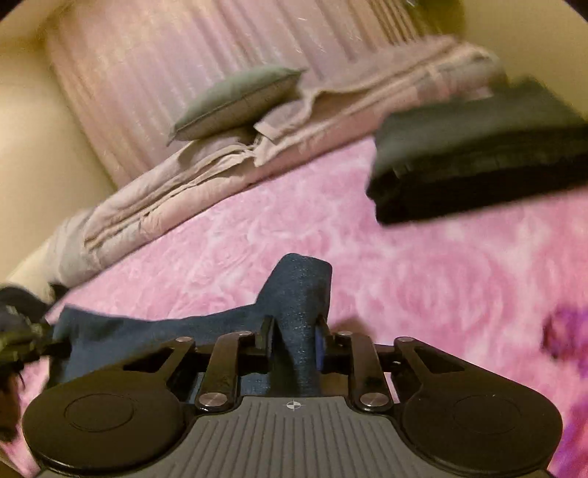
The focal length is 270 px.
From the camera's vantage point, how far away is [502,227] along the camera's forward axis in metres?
0.21

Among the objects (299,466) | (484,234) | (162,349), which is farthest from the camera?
(484,234)

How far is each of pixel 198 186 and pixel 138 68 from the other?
1.23 m

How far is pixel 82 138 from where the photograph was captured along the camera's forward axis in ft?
4.54

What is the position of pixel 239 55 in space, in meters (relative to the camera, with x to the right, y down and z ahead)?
(-0.268, -1.053, 1.158)

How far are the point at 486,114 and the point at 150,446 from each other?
1.455 ft

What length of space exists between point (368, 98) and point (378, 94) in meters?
0.03

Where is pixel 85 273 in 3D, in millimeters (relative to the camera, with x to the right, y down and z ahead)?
(-820, 94, 853)

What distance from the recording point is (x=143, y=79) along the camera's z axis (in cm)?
120.6

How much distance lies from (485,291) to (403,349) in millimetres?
165

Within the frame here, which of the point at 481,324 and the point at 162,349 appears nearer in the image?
the point at 162,349

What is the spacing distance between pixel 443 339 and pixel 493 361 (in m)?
0.05

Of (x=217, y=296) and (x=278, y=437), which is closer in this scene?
(x=278, y=437)

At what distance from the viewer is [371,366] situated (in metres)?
0.07

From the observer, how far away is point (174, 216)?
0.72m

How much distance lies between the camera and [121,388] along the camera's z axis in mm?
52

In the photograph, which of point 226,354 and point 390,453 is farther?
point 226,354

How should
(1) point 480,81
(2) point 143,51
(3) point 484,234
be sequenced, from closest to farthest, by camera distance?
(3) point 484,234 → (1) point 480,81 → (2) point 143,51

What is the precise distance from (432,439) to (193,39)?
5.540 ft

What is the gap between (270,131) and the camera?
61.4 cm

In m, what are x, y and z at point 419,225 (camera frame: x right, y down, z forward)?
(0.151, -0.029, 0.285)

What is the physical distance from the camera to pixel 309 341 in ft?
0.42

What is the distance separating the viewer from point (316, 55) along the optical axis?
1.15 meters
